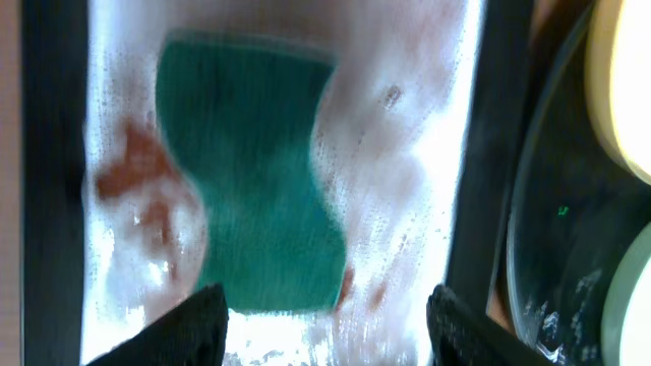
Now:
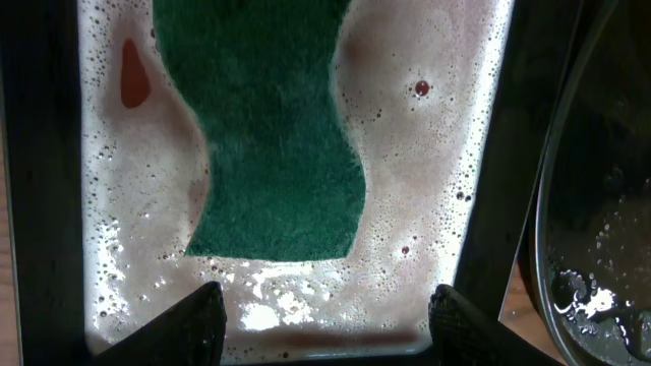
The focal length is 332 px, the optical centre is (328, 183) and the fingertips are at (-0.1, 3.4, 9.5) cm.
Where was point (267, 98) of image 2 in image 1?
[254, 168]
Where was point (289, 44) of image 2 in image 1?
[273, 121]
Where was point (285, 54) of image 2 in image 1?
[269, 130]
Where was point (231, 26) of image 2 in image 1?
[223, 108]
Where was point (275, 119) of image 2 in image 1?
[262, 187]
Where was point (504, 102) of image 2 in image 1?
[472, 156]
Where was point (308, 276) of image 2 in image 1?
[298, 329]
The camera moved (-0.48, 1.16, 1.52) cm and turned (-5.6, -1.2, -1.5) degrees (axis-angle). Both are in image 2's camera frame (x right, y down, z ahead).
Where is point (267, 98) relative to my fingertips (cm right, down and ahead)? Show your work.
Same point in image 1: (254, 168)
Lens distortion: small
Without the rotation = (254, 168) rotated by (5.6, 1.2, 1.5) degrees = (261, 134)
Shift in y = 134 − 98 = 36 px
Pixels from centre = 134 − 183 = -49 px
Depth = (focal length × move down − pixels from centre × move ahead) ÷ shift = (332 × 1.16 − (-49) × 1.52) ÷ 36 = (385.12 − (-74.48)) ÷ 36 = 459.6 ÷ 36 = 12.8 cm
Right of the camera = (x − centre x) × depth ÷ focal length = (267 − 328) × 12.8 ÷ 332 = -2.4 cm
Down from the camera = (y − centre y) × depth ÷ focal length = (98 − 183) × 12.8 ÷ 332 = -3.3 cm
Offset = (right, down, depth) − fingertips = (-2.4, -3.3, 12.8) − (-0.1, 3.4, 9.5) = (-2.3, -6.7, 3.3) cm
Between the fingers? no
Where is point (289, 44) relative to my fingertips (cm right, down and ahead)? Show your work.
Same point in image 1: (273, 121)
Lens distortion: small
Without the rotation = (273, 121) rotated by (5.6, 1.2, 1.5) degrees = (281, 86)
Shift in y = 86 − 44 = 42 px
Pixels from centre = 86 − 183 = -97 px
Depth = (focal length × move down − pixels from centre × move ahead) ÷ shift = (332 × 1.16 − (-97) × 1.52) ÷ 42 = (385.12 − (-147.44)) ÷ 42 = 532.56 ÷ 42 = 12.7 cm
Right of the camera = (x − centre x) × depth ÷ focal length = (289 − 328) × 12.7 ÷ 332 = -1.5 cm
Down from the camera = (y − centre y) × depth ÷ focal length = (44 − 183) × 12.7 ÷ 332 = -5.3 cm
Offset = (right, down, depth) − fingertips = (-1.5, -5.3, 12.7) − (-0.1, 3.4, 9.5) = (-1.4, -8.7, 3.2) cm
Between the fingers? no
